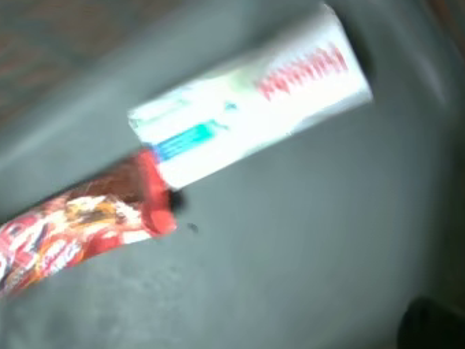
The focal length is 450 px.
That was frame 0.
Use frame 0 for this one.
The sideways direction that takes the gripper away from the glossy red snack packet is right.
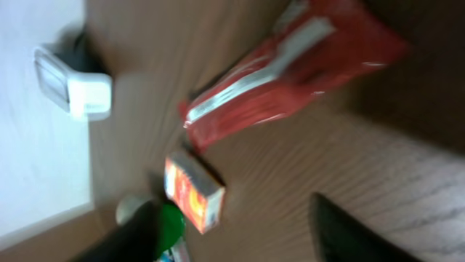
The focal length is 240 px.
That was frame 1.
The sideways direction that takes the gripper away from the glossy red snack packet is left.
